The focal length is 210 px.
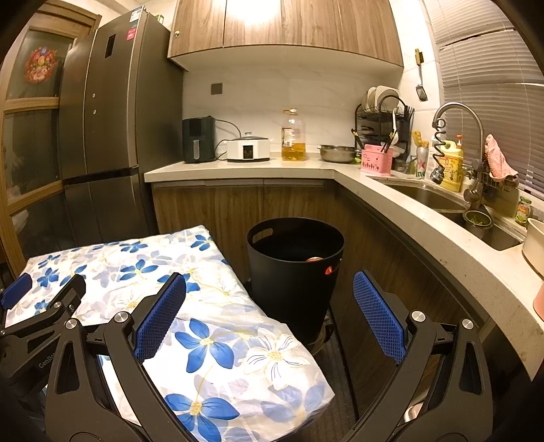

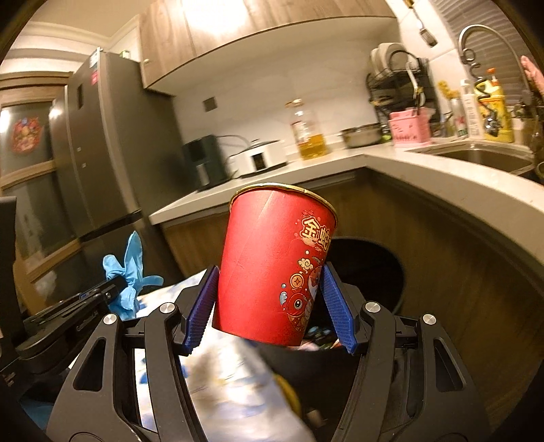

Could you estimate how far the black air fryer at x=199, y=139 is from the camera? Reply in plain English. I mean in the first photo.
Depth: 117.8 centimetres.
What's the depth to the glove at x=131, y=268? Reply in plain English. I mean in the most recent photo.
Looks like 17.5 centimetres.
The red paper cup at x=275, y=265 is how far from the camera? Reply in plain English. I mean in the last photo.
The red paper cup at x=275, y=265 sits about 9.7 centimetres away.
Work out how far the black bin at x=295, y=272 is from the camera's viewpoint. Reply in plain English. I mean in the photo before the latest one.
36.6 centimetres.
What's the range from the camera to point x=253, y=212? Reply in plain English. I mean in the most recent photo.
It's about 10.9 centimetres away.
